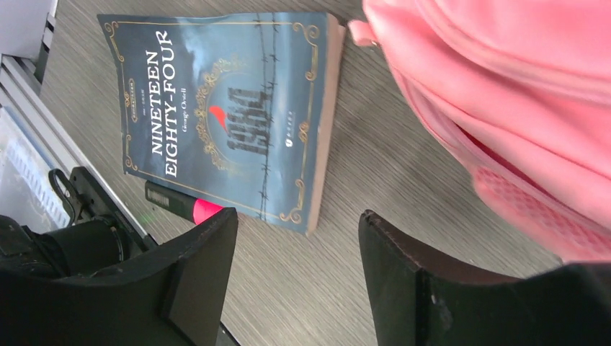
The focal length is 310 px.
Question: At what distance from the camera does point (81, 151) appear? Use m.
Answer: 0.372 m.

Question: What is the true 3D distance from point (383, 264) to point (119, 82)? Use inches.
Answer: 11.5 in.

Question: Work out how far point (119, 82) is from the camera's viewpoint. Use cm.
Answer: 28.7 cm.

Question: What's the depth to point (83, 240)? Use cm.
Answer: 30.8 cm.

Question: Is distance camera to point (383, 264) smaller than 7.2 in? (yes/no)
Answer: Yes.

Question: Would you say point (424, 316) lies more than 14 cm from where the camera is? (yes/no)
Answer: No.

